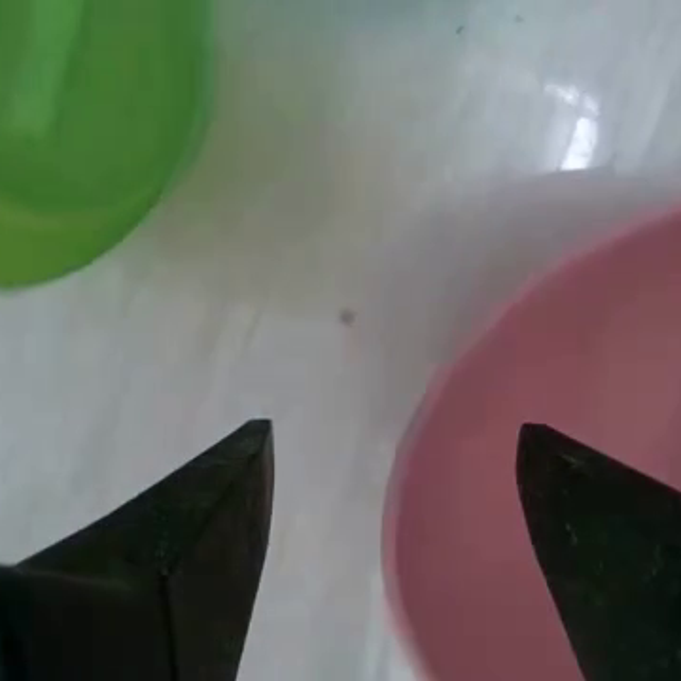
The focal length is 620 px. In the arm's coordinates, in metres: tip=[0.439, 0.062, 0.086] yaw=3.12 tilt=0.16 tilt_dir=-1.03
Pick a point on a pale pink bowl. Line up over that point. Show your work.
Pale pink bowl: at (676, 417)
Spot straight below the gripper: (400, 341)
Gap right in the picture: about 0.086 m
Gap up in the picture: about -0.022 m
Picture right, in the arm's axes = (cos(yaw), sin(yaw)) = (cos(3.12), sin(3.12)) = (-1.000, 0.022)
Picture up, in the arm's axes = (-sin(yaw), cos(yaw)) = (-0.022, -1.000)
Move = gap right * picture right + gap up * picture up = 0.086 * (-1.000, 0.022) + (-0.022) * (-0.022, -1.000) = (-0.086, 0.024) m
Goal = tip + move = (0.439, 0.062) + (-0.086, 0.024) = (0.353, 0.086) m
Length of the move = sqrt((-0.086)^2 + 0.024^2) = 0.089 m
Lined up before moving (within 0.02 m)? 0.089 >= 0.02, so no
